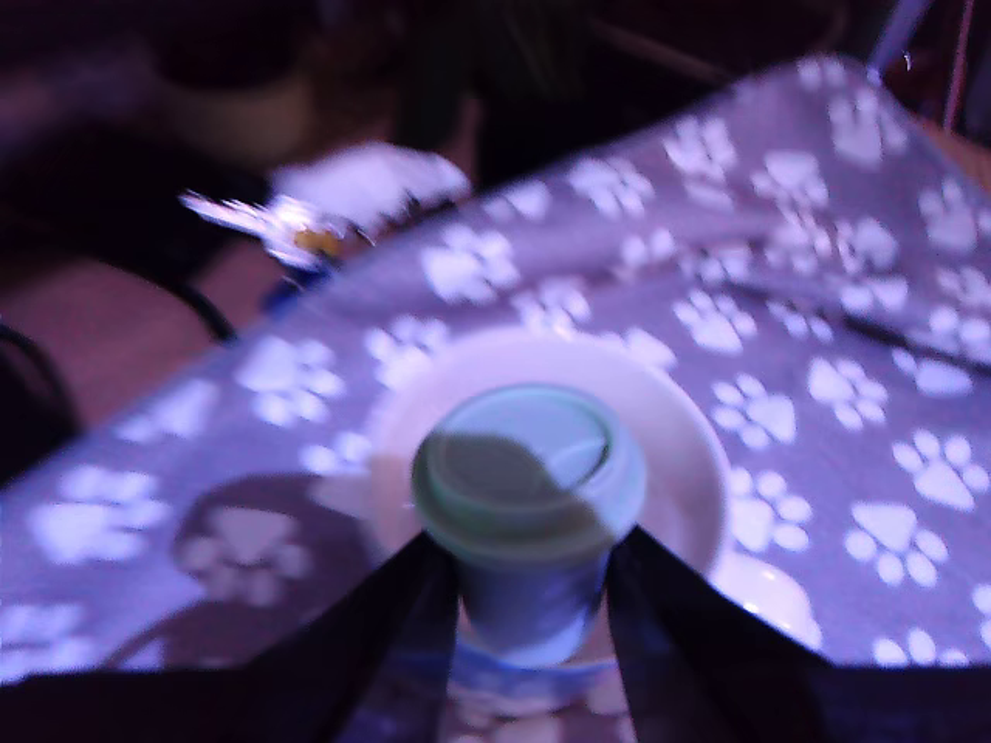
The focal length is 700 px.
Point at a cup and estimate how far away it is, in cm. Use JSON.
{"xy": [531, 475], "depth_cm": 10.0}
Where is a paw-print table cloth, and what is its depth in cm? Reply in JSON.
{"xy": [177, 540], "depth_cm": 20.9}
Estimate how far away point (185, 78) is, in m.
0.286
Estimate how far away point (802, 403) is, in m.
0.271
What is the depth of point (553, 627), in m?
0.114
